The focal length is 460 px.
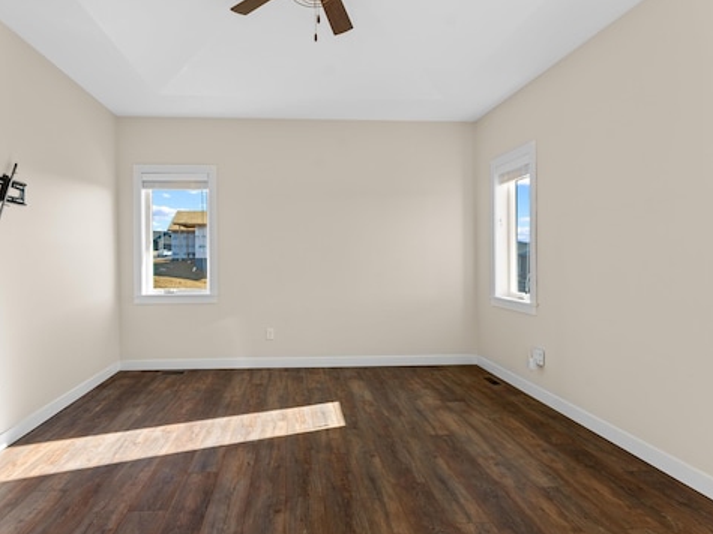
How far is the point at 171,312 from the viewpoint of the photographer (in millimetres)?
4684

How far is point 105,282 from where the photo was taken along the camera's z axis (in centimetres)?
426

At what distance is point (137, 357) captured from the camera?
4.63 metres

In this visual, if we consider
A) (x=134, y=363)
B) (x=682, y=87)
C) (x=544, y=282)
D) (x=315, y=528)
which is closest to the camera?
(x=315, y=528)

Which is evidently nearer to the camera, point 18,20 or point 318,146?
point 18,20

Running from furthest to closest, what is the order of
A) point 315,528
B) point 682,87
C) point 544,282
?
point 544,282 → point 682,87 → point 315,528

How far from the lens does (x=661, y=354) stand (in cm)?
278

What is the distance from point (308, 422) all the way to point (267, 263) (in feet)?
6.66

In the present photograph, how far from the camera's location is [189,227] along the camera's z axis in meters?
4.80

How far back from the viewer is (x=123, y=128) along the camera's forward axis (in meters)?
4.58

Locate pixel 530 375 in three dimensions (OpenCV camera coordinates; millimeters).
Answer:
(1448, 919, 4075)

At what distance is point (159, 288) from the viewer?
481 centimetres

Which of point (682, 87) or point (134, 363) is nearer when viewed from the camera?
point (682, 87)

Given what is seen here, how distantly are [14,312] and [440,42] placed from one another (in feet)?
11.7

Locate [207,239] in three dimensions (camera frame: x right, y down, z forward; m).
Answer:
(-1.58, -0.29, 4.76)

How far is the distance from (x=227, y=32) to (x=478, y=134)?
2860 millimetres

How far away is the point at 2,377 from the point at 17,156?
1437mm

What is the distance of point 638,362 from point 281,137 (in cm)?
368

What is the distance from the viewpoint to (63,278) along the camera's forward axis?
136 inches

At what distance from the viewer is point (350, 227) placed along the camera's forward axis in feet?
16.3

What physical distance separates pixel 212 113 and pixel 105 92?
1.01 metres

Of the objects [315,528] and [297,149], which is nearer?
[315,528]

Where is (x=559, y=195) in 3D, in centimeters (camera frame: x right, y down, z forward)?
(151, -54, 368)
